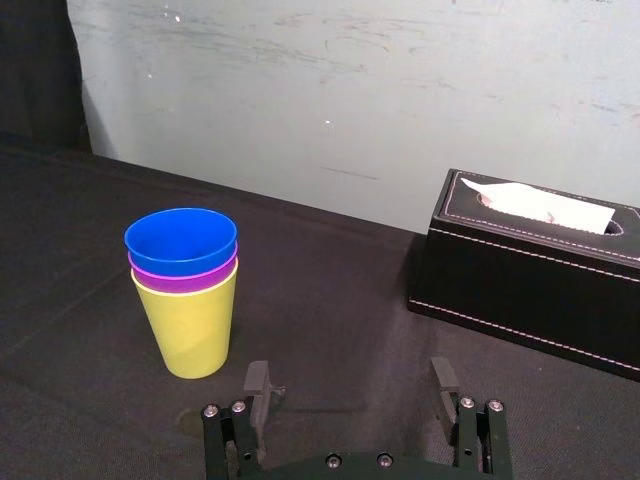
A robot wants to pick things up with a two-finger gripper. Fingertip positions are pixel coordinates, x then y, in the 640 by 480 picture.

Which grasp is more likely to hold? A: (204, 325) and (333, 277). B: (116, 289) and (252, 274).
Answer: B

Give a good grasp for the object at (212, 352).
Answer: [[112, 281], [253, 263]]

